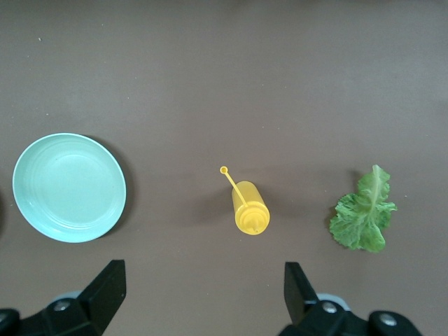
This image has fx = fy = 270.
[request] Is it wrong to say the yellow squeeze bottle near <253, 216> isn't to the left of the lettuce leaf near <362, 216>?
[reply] yes
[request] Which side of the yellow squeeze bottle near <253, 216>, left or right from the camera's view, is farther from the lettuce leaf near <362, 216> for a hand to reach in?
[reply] left
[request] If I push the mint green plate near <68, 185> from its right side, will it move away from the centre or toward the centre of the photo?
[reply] away from the centre
